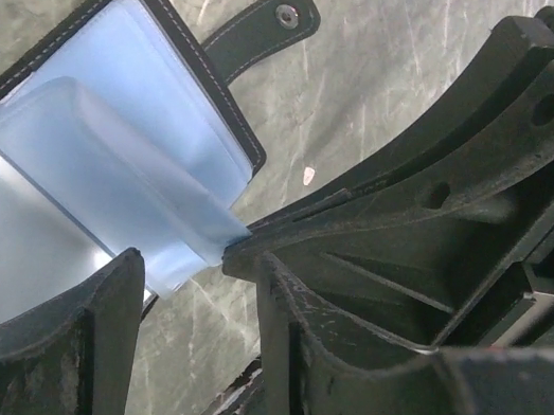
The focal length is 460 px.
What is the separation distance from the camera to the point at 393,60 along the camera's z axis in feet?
0.940

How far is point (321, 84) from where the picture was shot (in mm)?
245

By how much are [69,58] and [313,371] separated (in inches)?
5.27

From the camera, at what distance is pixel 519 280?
5.33 inches

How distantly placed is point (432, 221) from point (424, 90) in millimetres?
196

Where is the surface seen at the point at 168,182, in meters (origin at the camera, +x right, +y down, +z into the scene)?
(-0.036, -0.008, 0.149)

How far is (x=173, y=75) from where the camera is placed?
175mm

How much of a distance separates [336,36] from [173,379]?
0.633ft

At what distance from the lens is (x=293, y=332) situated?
8.3cm

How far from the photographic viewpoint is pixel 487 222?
0.142 metres

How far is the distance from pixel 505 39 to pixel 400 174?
0.151 ft

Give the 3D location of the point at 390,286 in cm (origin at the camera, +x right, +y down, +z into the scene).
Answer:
(3.7, 2.6, 15.9)

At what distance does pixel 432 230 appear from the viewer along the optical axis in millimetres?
149

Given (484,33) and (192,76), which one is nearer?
(192,76)

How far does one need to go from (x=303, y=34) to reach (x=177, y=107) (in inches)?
3.38

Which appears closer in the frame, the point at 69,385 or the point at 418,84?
the point at 69,385

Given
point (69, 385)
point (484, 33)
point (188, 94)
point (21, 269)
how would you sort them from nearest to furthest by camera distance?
1. point (69, 385)
2. point (21, 269)
3. point (188, 94)
4. point (484, 33)

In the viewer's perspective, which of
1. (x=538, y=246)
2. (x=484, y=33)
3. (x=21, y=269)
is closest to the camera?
(x=538, y=246)

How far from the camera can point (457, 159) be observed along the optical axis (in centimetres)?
13.3

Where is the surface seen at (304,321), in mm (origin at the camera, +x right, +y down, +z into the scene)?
(5, 22, 89)

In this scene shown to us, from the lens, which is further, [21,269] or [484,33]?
[484,33]

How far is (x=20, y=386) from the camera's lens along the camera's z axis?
54 millimetres

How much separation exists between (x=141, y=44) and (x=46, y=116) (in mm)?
47
